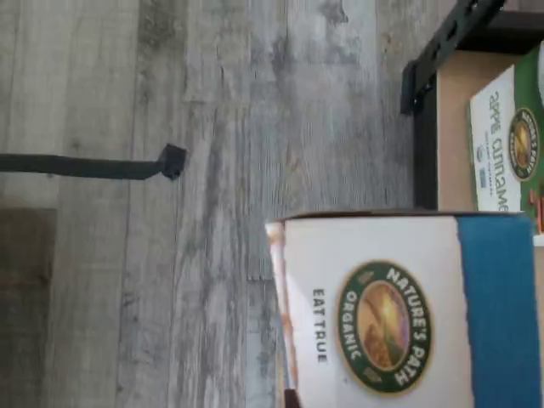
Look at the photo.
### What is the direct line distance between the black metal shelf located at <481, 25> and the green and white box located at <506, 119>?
88 mm

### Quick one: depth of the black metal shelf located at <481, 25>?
408 mm

